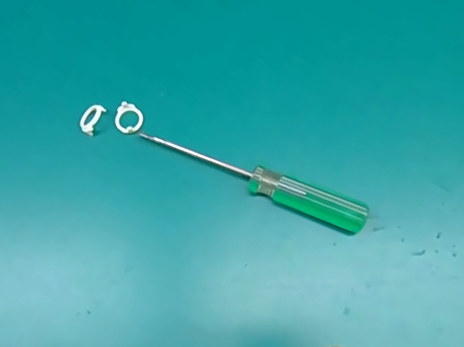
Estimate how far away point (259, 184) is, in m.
0.214
